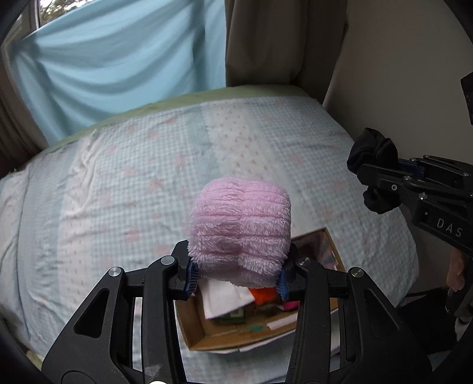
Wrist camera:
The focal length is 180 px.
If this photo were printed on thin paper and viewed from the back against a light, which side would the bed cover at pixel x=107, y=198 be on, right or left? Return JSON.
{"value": "right"}
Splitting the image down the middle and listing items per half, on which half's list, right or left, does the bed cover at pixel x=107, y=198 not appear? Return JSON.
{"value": "right"}
